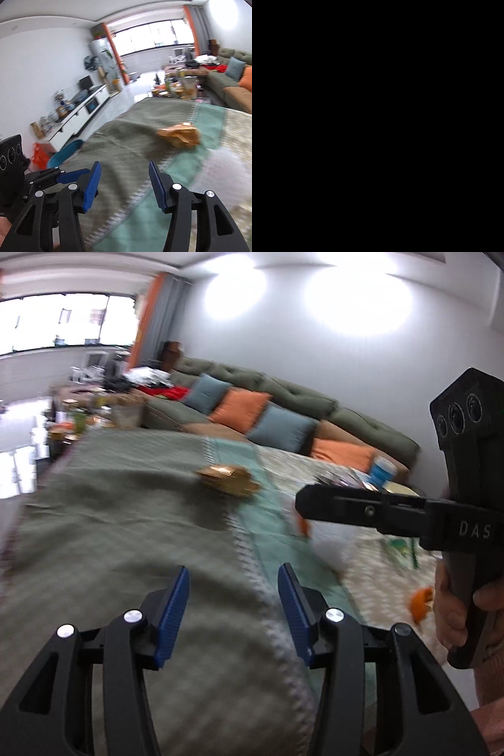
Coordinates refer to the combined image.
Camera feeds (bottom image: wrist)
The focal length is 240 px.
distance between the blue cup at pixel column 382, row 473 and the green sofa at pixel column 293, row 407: 1372 mm.
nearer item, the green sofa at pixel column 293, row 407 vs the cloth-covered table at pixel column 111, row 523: The cloth-covered table.
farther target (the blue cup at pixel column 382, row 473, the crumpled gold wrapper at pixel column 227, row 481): The blue cup.
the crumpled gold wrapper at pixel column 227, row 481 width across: 34 mm.
